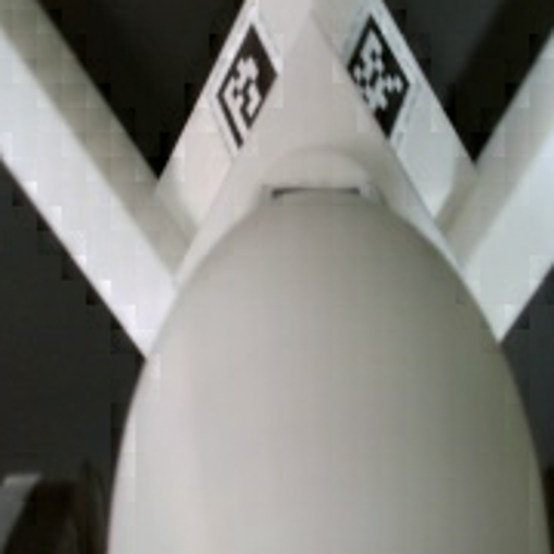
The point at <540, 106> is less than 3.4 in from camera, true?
No
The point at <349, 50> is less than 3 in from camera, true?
No
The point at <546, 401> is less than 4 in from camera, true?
No
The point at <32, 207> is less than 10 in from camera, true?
Yes
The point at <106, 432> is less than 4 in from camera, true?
No
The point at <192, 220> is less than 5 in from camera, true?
No
